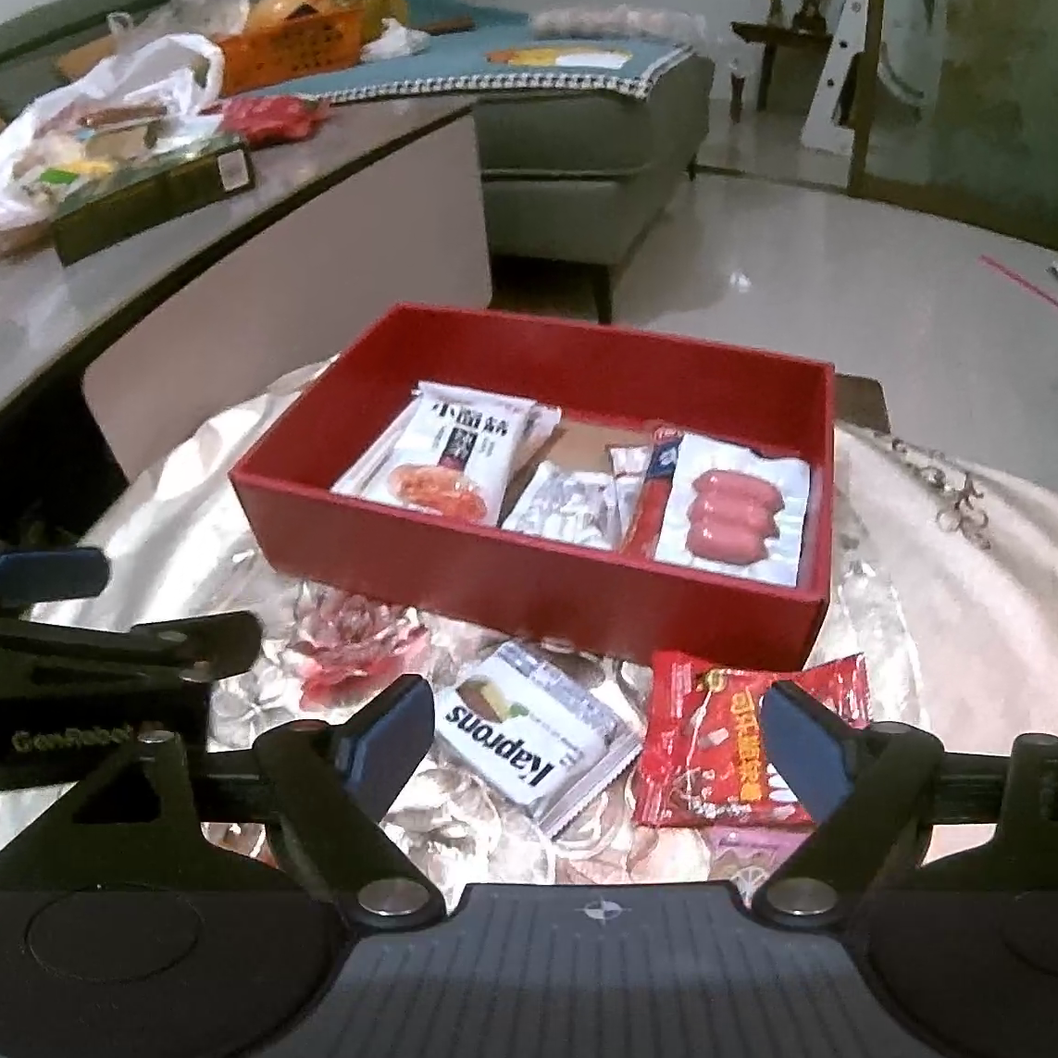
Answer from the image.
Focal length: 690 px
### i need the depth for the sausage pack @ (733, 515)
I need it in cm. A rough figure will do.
Roughly 33 centimeters from the viewpoint.

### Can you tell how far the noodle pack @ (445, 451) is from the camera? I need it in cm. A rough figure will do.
Roughly 36 centimeters.

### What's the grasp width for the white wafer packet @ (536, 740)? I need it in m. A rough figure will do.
0.08 meters or so.

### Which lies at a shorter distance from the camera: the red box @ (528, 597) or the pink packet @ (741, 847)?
Closer: the pink packet

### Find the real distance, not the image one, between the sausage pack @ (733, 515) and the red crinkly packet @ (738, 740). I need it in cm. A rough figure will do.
Straight line: 11 centimeters.

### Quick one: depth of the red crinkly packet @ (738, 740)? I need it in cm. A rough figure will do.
Around 27 centimeters.

